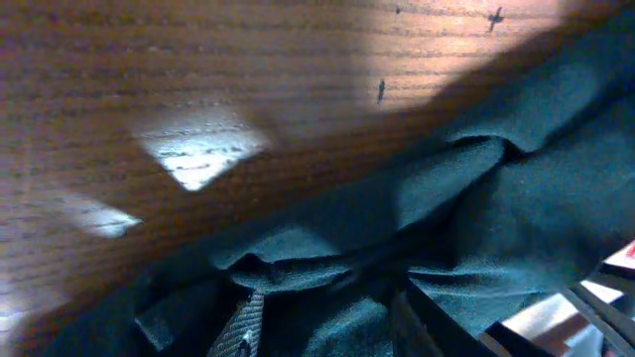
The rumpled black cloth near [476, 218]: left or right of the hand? Easy: right.
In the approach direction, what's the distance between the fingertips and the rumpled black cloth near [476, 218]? Still 0.018 m.
